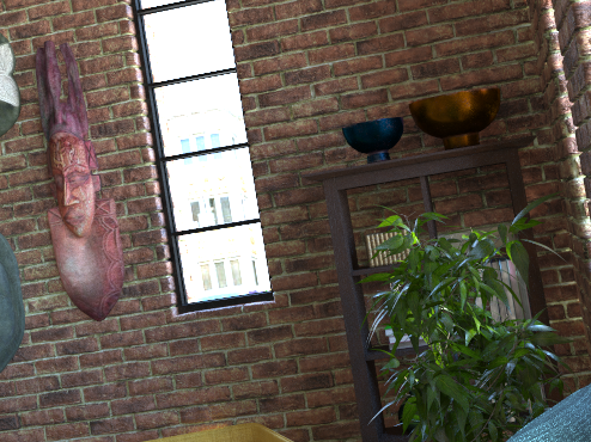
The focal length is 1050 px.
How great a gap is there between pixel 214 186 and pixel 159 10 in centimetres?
77

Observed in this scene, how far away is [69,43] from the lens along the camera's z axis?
427cm

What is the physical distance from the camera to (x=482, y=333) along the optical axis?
316 centimetres

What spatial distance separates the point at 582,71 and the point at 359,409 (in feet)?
5.73

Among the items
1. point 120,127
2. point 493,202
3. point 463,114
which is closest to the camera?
point 463,114

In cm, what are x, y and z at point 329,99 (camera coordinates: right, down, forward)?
(13, -47, 408)

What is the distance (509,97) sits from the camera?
395 cm

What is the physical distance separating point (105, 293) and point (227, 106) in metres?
0.90

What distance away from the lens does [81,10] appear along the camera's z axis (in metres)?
4.26

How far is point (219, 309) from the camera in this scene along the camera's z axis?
4.19 m

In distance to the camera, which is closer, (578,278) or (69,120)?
(578,278)

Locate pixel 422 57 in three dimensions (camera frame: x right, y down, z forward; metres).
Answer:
(0.49, -0.62, 4.00)

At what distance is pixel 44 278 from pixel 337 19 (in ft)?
5.21

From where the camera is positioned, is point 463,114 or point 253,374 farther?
point 253,374

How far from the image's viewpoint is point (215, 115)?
4294mm

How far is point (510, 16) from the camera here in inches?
155

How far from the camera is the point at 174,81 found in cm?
428

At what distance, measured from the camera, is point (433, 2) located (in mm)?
3989

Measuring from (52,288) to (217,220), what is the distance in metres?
0.73

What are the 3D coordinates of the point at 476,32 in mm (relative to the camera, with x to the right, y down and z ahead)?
(684, -714, 3965)

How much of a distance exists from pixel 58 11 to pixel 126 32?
307mm

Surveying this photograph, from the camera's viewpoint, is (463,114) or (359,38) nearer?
(463,114)

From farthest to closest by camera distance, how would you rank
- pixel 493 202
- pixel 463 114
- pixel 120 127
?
pixel 120 127
pixel 493 202
pixel 463 114
